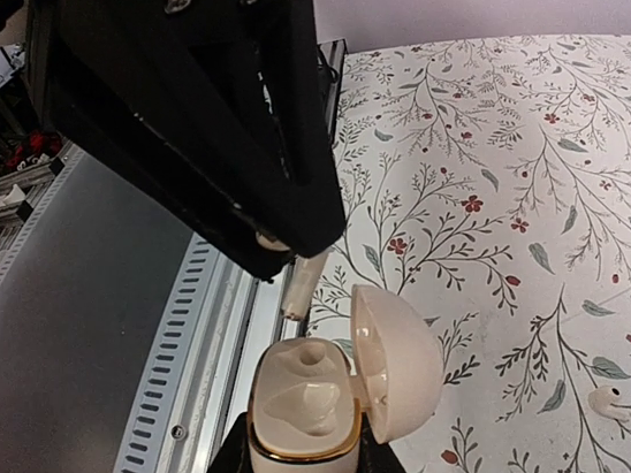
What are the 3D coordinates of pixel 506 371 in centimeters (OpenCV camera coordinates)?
(12.3, 8.7, 22.2)

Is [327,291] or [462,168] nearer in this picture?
[327,291]

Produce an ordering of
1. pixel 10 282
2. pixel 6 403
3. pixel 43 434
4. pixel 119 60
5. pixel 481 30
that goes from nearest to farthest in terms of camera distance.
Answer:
pixel 119 60 < pixel 43 434 < pixel 6 403 < pixel 10 282 < pixel 481 30

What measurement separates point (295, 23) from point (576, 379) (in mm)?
252

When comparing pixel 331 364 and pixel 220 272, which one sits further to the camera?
pixel 220 272

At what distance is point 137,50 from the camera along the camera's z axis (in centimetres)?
6.2

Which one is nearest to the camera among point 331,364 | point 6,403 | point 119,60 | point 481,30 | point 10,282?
point 119,60

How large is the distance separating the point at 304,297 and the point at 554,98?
0.44m

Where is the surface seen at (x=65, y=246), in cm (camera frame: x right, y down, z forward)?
(-32.7, 1.5, 44.1)

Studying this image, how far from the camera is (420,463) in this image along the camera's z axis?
201 mm

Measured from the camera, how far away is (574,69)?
16.18 inches

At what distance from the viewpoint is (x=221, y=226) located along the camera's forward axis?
0.09m

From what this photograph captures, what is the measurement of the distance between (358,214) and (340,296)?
0.275 feet

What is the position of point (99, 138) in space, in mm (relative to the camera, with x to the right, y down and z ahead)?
(-53, -24, 85)

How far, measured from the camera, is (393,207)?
0.34 meters

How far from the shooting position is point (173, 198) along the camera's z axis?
8.9cm

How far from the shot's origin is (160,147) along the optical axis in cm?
8.6

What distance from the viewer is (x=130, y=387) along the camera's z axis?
0.28m

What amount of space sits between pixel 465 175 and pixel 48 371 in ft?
1.47

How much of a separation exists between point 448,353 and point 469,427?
52 millimetres

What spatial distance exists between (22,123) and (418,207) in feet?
12.43

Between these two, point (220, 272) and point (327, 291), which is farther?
point (220, 272)

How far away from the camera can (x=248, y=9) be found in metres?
0.08
